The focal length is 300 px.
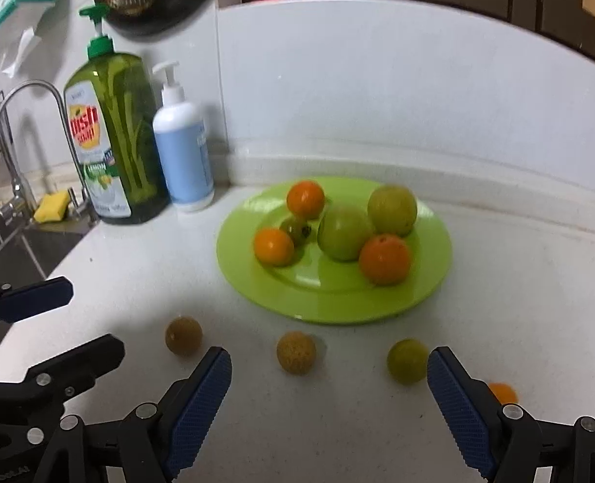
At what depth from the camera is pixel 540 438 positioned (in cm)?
4.4

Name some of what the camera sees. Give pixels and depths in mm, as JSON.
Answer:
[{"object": "green dish-soap bottle", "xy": [116, 135], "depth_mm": 282}, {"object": "brown fruit", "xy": [183, 335], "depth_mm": 189}, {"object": "white pump bottle", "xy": [184, 145], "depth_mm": 308}, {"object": "green plate", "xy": [427, 281], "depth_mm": 219}, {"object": "small green fruit", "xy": [406, 361], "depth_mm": 163}]

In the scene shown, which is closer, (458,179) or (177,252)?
(177,252)

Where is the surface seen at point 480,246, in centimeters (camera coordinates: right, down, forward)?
(19.6, 0.3, 28.0)

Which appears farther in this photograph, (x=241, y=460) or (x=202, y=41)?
(x=202, y=41)

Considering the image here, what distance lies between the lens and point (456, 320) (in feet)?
0.681

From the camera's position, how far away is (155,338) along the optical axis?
212mm

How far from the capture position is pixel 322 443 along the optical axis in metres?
0.145

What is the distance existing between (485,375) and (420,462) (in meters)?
0.081

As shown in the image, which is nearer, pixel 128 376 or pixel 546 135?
pixel 128 376

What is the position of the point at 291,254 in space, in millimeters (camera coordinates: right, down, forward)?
(-5, 11, 254)

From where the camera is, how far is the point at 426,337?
199 mm

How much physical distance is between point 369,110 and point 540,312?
11.27 inches

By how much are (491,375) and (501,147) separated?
11.12 inches

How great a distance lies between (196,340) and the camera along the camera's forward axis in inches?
7.68

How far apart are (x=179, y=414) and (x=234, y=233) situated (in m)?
0.228

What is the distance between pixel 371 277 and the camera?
22.3 centimetres

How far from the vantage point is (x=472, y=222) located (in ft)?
1.036
